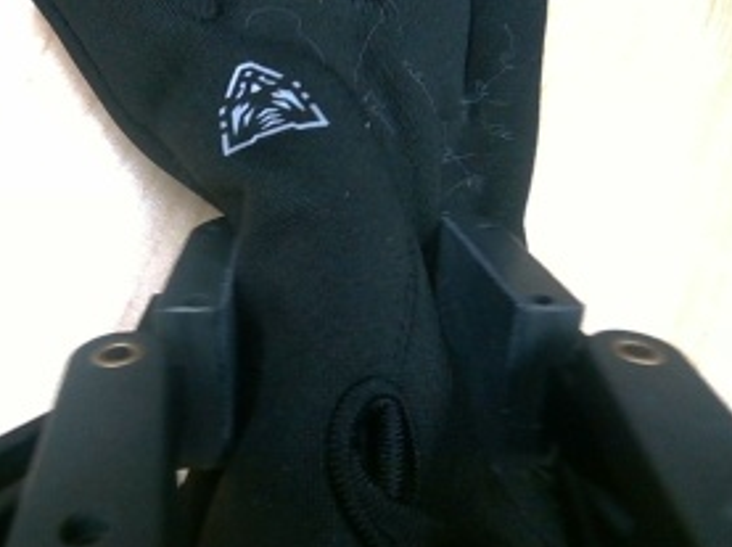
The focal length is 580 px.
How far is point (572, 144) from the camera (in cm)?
13.2
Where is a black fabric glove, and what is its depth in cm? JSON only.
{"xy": [273, 67], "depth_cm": 9.5}
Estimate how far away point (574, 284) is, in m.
0.121
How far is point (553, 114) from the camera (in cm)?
13.3
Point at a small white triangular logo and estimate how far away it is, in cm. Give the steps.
Location: (270, 107)
Endpoints: (219, 114), (303, 89)
Span in the image = sqrt((303 - 219)^2 + (114 - 89)^2) = 88 px
Physical span: about 1.4 cm
Distance from the camera = focal length * physical span / span in the image = 580 * 1.4 / 88 = 9.2 cm
